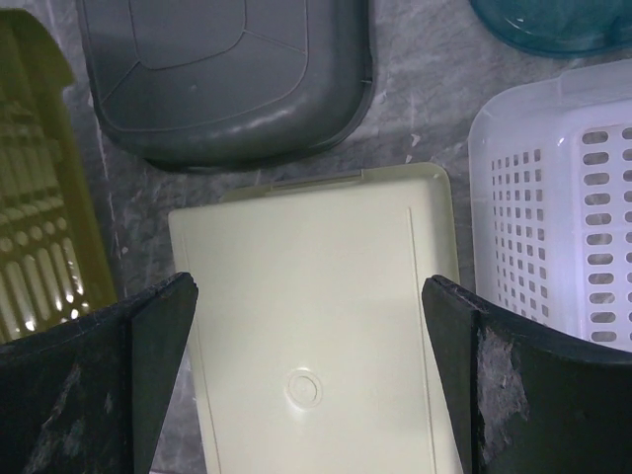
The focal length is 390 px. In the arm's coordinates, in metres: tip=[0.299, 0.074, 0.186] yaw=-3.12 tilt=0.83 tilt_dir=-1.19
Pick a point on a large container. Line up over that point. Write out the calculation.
Large container: pixel (551, 140)
Where the gripper would land: (374, 245)
Error right in the picture ≈ 0.089 m
Error up in the picture ≈ 0.057 m
Picture right, in the arm's axes = (cos(yaw), sin(yaw)) = (cos(-3.12), sin(-3.12)) = (-1.000, -0.022)
Picture up, in the arm's axes = (-sin(yaw), cos(yaw)) = (0.022, -1.000)
Move = error right * picture right + error up * picture up = 0.089 * (-1.000, -0.022) + 0.057 * (0.022, -1.000) = (-0.088, -0.059) m
Goal = tip + move = (0.299, 0.074) + (-0.088, -0.059) = (0.211, 0.015) m
Distance to move = sqrt((-0.088)^2 + (-0.059)^2) = 0.106 m
Lined up already (within 0.02 m)? 0.106 >= 0.02, so no
